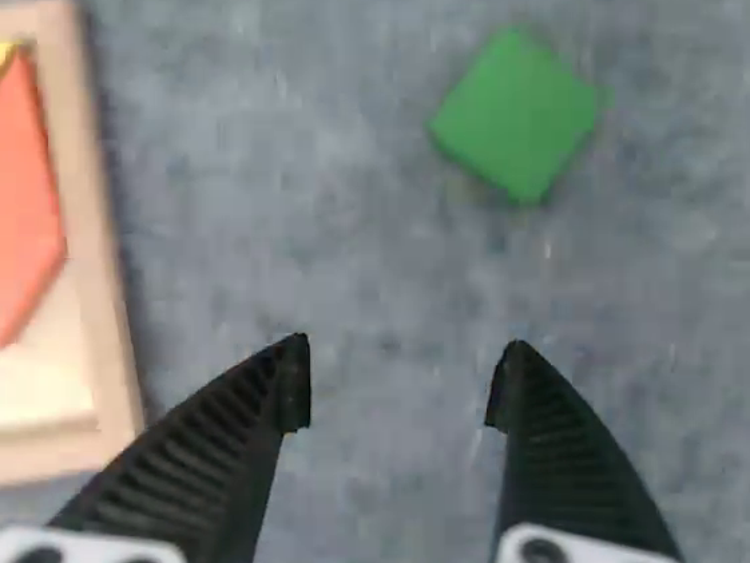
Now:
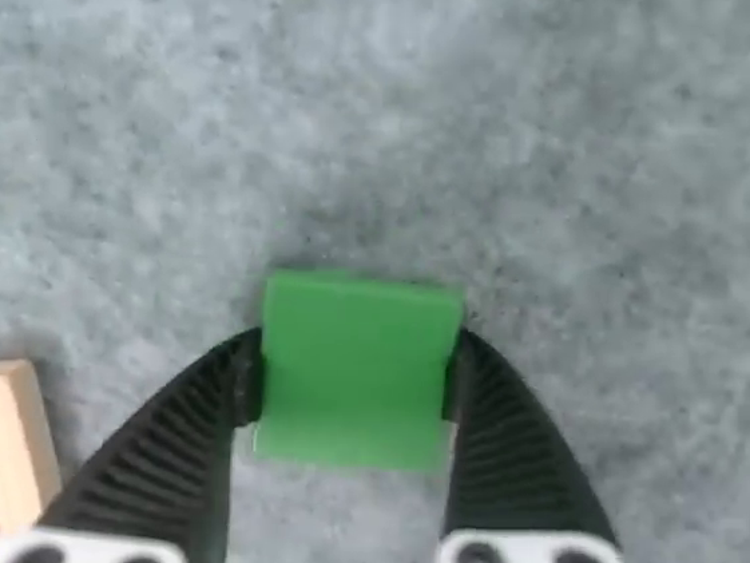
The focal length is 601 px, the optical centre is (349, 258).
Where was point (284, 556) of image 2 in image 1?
[253, 183]
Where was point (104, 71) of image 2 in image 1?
out of view
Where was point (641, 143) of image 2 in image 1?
out of view
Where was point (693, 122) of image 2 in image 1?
out of view
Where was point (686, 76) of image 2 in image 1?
out of view
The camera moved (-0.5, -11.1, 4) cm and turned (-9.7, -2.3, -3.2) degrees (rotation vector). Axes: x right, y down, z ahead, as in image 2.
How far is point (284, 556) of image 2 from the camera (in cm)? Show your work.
In image 1: (253, 183)
Lens distortion: small
Without the rotation = (253, 183) rotated by (9.7, 2.3, 3.2) degrees = (282, 72)
Parallax in y = 72 - 556 = -484 px
Pixels from centre = 72 - 258 = -186 px
Depth = (focal length * move down - pixels from centre * move ahead) / parallax = (601 * (-11.1) - (-186) * 4) / (-484) = (-6671.1 - (-744)) / (-484) = -5927.1 / (-484) = 12.2 cm
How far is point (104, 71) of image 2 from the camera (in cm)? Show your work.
In image 1: out of view, so can't triangulate
Depth by eye ~ 10.0 cm
